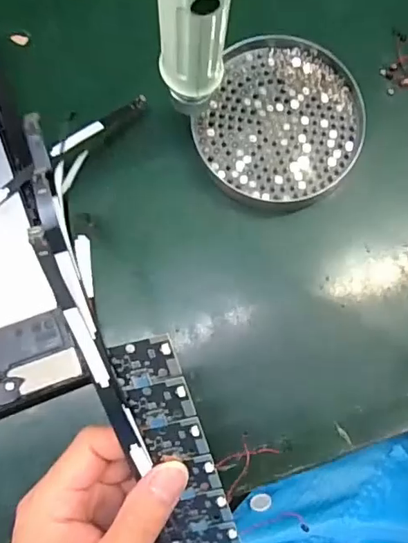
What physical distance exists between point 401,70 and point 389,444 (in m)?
0.348

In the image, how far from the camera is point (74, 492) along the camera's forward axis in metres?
0.228

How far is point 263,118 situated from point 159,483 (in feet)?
0.790

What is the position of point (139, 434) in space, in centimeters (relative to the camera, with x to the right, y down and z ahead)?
(-2.9, 7.7, 22.8)

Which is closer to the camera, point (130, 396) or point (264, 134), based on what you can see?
point (130, 396)

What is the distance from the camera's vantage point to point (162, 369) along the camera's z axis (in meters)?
0.219

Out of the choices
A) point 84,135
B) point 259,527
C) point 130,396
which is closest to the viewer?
point 130,396

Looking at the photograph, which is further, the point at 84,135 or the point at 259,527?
the point at 259,527

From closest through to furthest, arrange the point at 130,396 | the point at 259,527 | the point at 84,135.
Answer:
the point at 130,396 → the point at 84,135 → the point at 259,527

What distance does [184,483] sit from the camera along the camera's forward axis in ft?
0.755

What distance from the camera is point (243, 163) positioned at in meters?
0.336

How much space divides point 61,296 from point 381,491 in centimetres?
38.6

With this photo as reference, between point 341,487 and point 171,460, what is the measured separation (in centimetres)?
28.8

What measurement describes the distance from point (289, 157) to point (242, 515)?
0.317 metres

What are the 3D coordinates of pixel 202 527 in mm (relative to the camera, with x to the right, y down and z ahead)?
(0, 133, 244)

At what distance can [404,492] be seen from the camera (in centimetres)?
45.2

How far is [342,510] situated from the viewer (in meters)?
0.433

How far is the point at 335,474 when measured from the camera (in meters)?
0.457

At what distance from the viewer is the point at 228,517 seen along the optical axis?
0.245 metres

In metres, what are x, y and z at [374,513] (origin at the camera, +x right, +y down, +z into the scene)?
(0.161, 0.230, 0.430)

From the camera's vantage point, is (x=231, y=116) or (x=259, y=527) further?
(x=259, y=527)

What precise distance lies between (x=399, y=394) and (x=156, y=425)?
0.173 m

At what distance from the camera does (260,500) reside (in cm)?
43.9
